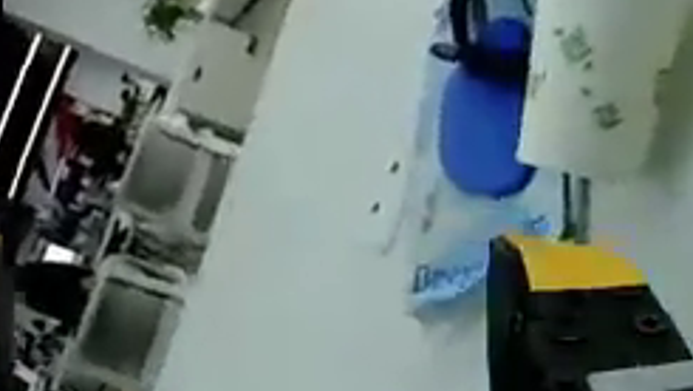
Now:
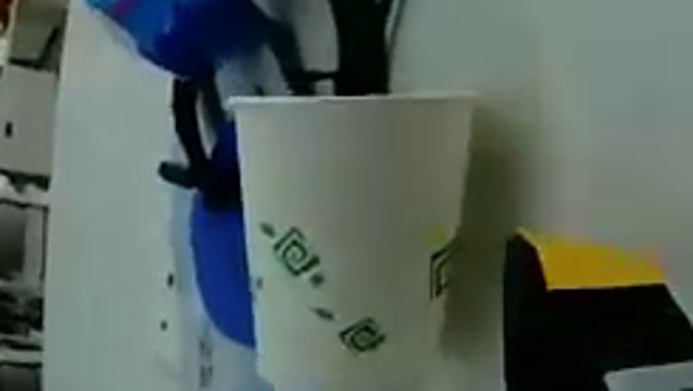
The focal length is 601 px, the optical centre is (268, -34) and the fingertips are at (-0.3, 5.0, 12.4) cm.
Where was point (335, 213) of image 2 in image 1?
[607, 22]
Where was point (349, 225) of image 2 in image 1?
[614, 32]
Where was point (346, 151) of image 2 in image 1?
out of view
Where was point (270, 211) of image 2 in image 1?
[562, 19]
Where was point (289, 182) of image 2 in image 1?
out of view
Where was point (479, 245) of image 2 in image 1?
[678, 98]
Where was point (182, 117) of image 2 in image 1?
[455, 12]
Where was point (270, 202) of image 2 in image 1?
[563, 13]
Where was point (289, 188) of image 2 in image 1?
[580, 2]
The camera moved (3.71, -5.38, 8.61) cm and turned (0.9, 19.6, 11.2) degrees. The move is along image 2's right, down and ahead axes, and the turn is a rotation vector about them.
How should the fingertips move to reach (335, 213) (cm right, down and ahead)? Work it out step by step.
Same point in image 1: (607, 22)
Lens distortion: too large to triangulate
Estimated depth ≈ 13.4 cm
Right of the camera ≈ 1.6 cm
Down from the camera ≈ 5.9 cm
From the fingertips = (right, down, depth) − fingertips = (1.6, 5.9, 13.4) − (-0.3, 5.0, 12.4) = (1.9, 0.9, 1.0) cm
If I closed now, would that point be between the fingertips? maybe
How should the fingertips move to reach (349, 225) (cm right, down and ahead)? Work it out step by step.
Same point in image 1: (614, 32)
Lens distortion: too large to triangulate
Estimated depth ≈ 13.3 cm
Right of the camera ≈ 1.9 cm
Down from the camera ≈ 6.2 cm
From the fingertips = (right, down, depth) − fingertips = (1.9, 6.2, 13.3) − (-0.3, 5.0, 12.4) = (2.2, 1.2, 0.9) cm
If I closed now, would that point be between the fingertips? maybe
